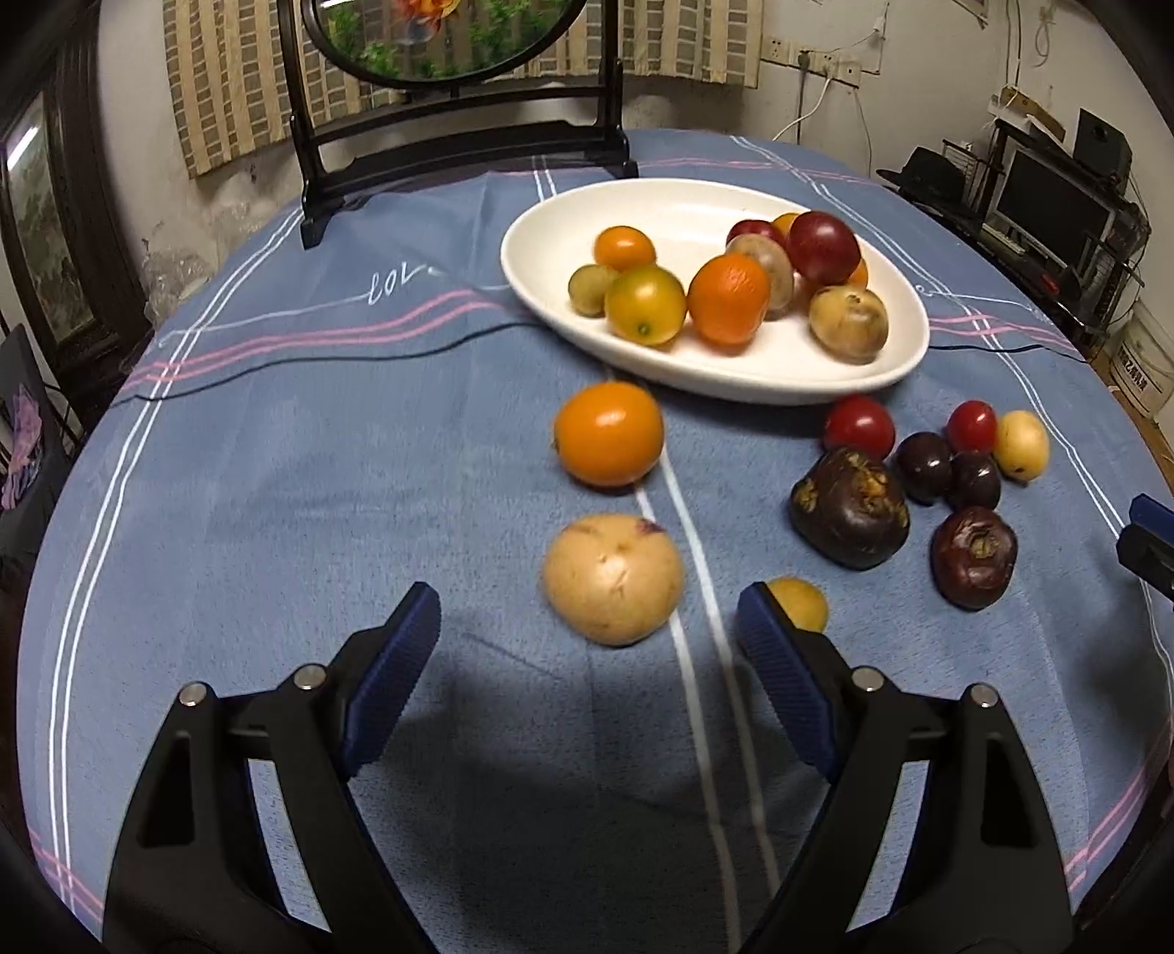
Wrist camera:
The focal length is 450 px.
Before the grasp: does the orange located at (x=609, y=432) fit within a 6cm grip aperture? Yes
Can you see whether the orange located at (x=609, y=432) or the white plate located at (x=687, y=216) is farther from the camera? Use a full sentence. Of the orange located at (x=609, y=432) and the white plate located at (x=687, y=216), the more distant from the viewpoint is the white plate.
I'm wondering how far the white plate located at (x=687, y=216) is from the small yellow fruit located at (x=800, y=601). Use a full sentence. As the crow flies, the small yellow fruit located at (x=800, y=601) to the white plate located at (x=687, y=216) is 29.6cm.
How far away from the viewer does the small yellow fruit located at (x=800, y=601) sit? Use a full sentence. From the viewpoint of this photo, the small yellow fruit located at (x=800, y=601) is 11.6cm away.
